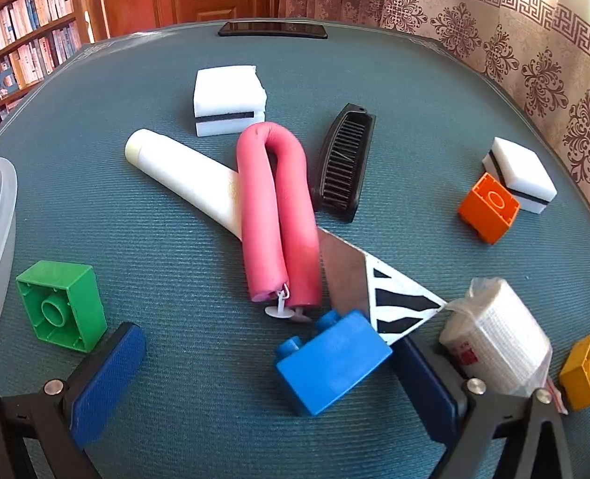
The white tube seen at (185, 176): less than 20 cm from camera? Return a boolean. True
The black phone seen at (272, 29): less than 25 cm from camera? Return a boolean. False
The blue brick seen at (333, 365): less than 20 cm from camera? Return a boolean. True
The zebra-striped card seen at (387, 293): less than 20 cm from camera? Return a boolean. True
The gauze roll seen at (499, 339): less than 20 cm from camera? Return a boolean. True
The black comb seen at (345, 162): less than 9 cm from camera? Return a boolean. False
